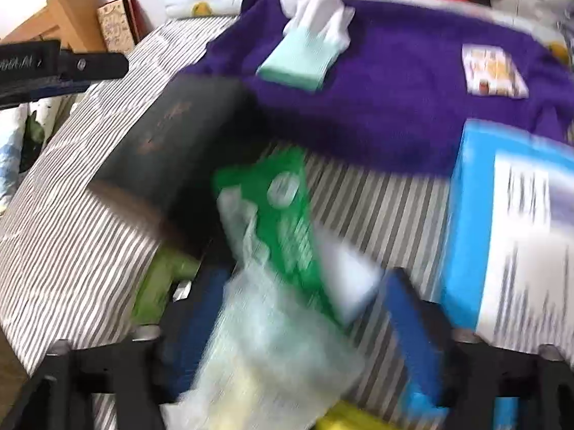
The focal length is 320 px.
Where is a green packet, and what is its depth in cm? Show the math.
Position in the image: (264, 207)
Edges: (234, 253), (313, 237)
Size in the image = √((313 − 234)² + (253 − 237)²) = 81 px
Real size ≈ 4.4 cm
Distance = focal length × real size ÷ size in the image = 320 × 4.4 ÷ 81 = 17.4 cm
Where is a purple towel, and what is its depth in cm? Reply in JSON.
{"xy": [394, 103], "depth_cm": 25.2}
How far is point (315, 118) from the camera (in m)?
0.214
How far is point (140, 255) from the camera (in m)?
0.215
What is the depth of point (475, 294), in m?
0.111
